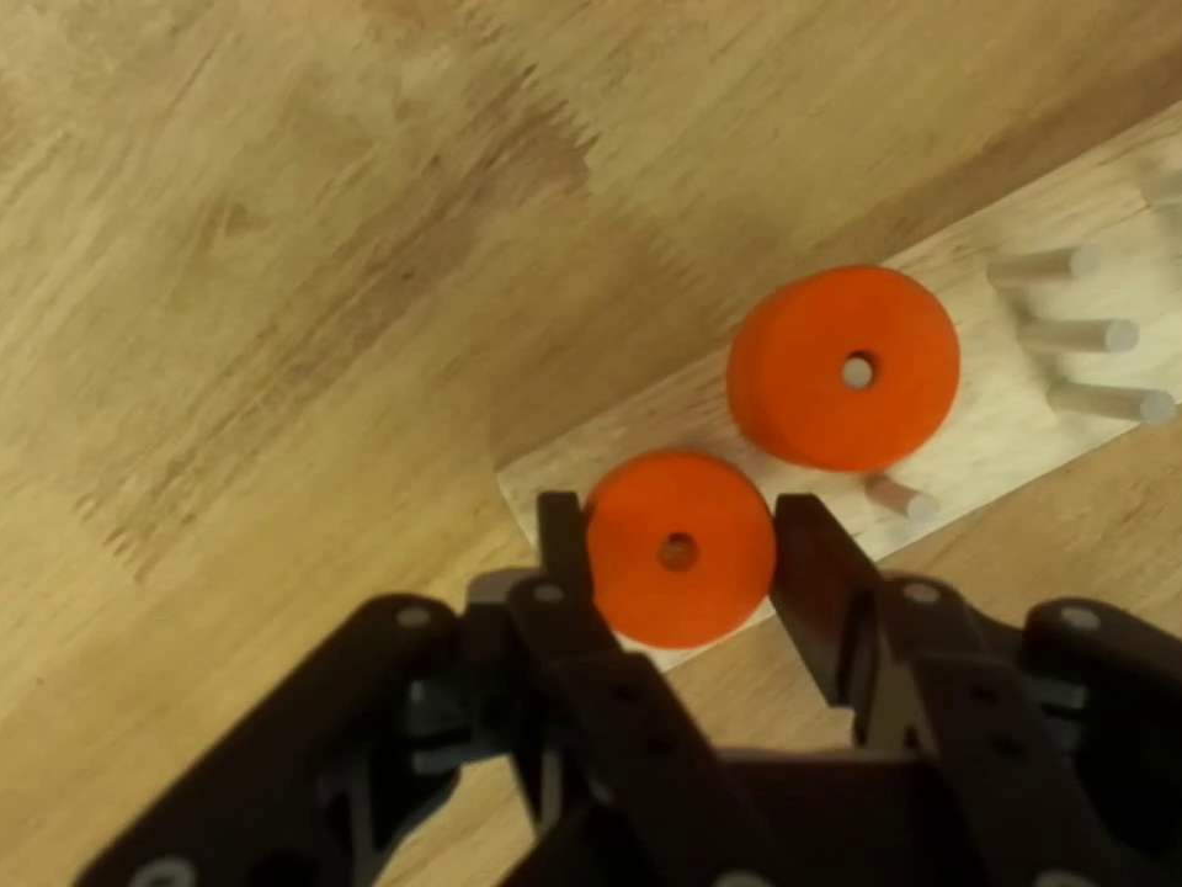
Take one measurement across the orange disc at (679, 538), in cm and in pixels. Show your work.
True size ≈ 3.5 cm
Opposite edges: (667, 451), (695, 646)
Size in pixels = √((695 - 667)² + (646 - 451)²) = 197 px
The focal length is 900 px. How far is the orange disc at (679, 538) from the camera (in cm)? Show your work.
Depth = focal length · true size / size in pixels = 900 · 3.5 / 197 = 16.0 cm
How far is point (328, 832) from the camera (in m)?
0.089
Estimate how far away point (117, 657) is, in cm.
19.9
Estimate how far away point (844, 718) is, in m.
0.201
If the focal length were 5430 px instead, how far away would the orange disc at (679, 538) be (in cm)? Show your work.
Depth = focal length · true size / size in pixels = 5430 · 3.5 / 197 = 96.5 cm
